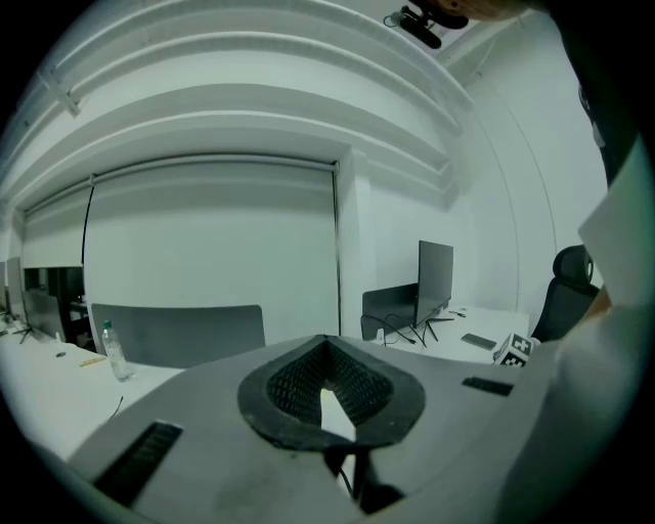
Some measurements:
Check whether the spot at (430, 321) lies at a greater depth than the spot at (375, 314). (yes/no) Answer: yes
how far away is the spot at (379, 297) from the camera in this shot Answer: 0.691 m
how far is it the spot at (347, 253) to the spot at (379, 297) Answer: 0.297 m
